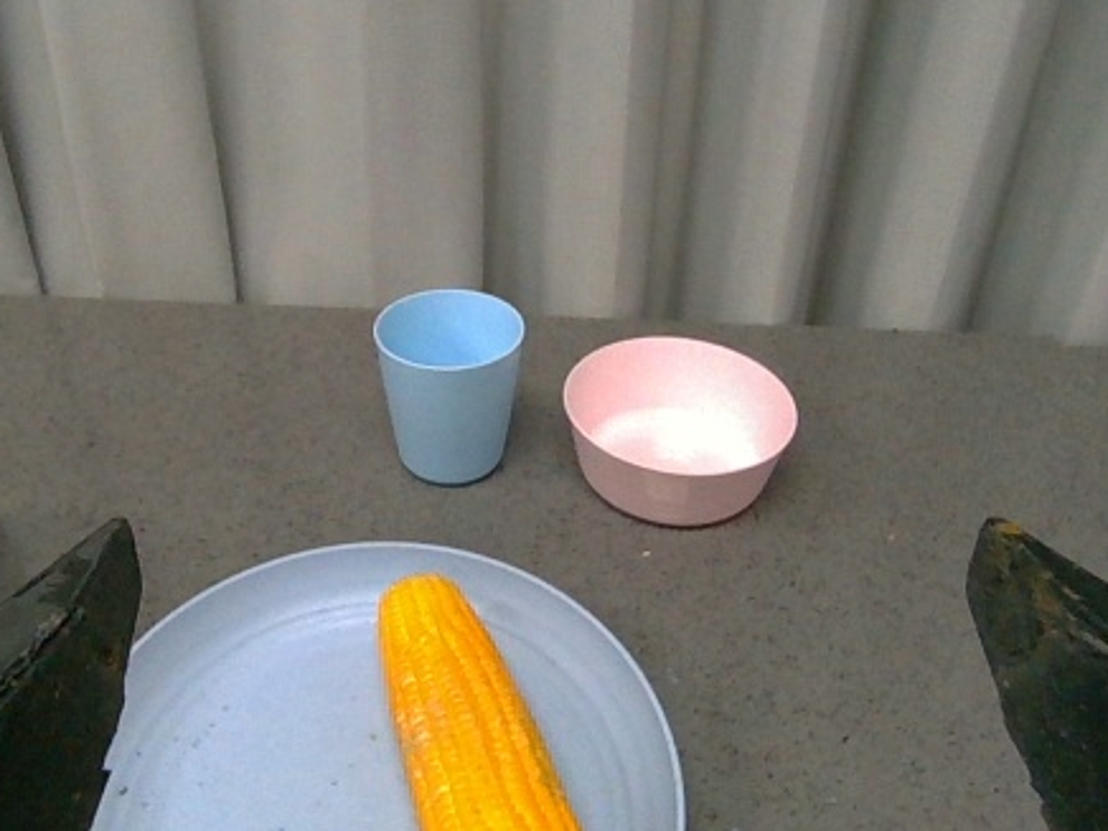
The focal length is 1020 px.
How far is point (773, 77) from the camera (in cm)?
62.3
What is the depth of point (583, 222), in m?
0.68
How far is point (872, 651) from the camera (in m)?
0.44
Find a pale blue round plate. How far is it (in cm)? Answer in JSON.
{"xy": [250, 738], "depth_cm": 40.1}
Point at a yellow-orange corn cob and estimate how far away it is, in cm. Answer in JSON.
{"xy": [481, 748], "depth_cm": 34.4}
